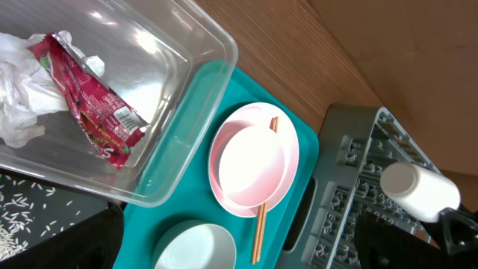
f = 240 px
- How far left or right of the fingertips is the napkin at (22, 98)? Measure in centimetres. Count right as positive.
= -19.3
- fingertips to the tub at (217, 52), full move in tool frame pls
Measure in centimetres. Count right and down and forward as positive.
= (-2.4, -3.6, +21.0)
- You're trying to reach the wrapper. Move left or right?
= left
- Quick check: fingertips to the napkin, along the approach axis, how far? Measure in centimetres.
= 13.5
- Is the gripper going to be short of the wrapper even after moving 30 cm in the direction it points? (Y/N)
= N
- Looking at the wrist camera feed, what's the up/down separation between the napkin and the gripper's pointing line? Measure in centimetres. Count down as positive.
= -0.8
